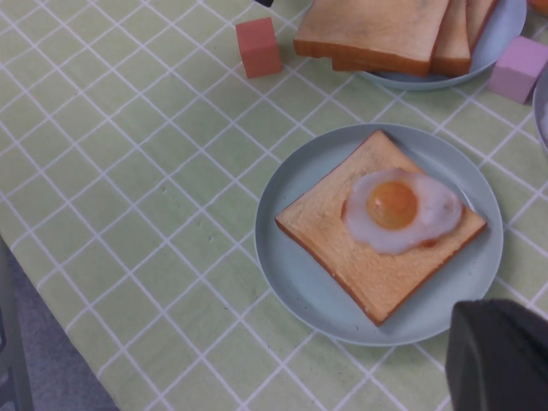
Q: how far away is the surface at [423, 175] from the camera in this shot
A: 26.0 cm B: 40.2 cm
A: B
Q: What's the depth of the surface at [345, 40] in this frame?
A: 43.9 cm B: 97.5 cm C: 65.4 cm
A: A
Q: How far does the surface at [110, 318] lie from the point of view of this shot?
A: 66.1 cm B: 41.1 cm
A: B
